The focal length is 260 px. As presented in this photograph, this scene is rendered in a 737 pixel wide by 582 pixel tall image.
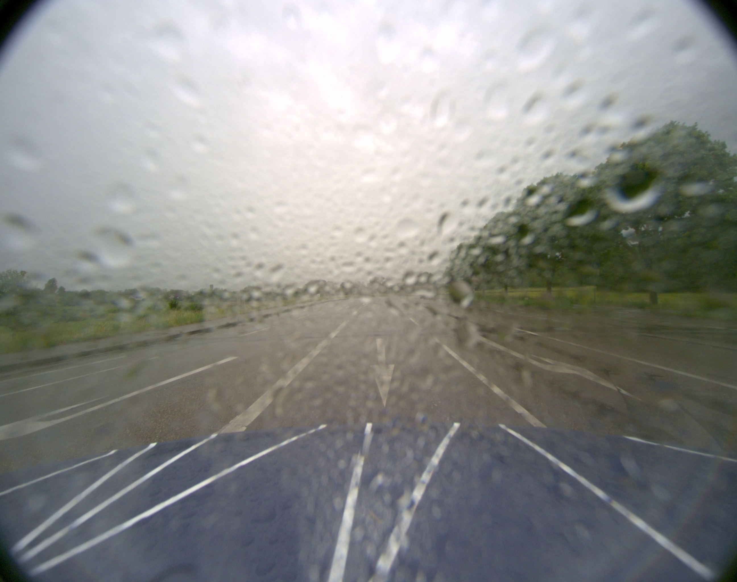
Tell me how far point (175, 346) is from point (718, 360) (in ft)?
49.8

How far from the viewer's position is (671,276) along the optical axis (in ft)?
137

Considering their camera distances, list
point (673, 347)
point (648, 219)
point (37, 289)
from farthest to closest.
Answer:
point (37, 289), point (648, 219), point (673, 347)

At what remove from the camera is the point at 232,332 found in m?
12.3

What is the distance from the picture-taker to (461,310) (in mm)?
19328

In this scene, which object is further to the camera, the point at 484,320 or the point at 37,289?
the point at 37,289

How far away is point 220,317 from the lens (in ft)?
56.4

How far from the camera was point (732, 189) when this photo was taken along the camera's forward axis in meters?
12.9

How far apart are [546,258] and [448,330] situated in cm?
2534

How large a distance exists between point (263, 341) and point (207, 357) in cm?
210

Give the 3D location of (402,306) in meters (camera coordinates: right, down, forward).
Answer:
(3.14, 1.22, 25.33)

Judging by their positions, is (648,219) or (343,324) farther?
(648,219)

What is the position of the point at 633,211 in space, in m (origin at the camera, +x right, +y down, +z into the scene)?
(15.11, -4.74, 14.82)

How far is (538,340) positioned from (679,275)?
55153 mm

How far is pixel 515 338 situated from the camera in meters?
8.21

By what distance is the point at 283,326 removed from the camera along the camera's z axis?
13.6m

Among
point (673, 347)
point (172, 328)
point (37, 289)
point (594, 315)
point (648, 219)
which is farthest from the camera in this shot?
point (37, 289)

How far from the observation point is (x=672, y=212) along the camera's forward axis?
14018 millimetres

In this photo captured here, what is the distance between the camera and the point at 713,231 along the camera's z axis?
44.5 ft

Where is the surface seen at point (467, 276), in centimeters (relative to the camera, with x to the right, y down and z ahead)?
(2085, -368, 5554)

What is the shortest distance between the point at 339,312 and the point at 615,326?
15.8 metres

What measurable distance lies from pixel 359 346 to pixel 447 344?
2628 millimetres

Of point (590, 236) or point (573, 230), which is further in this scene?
point (573, 230)
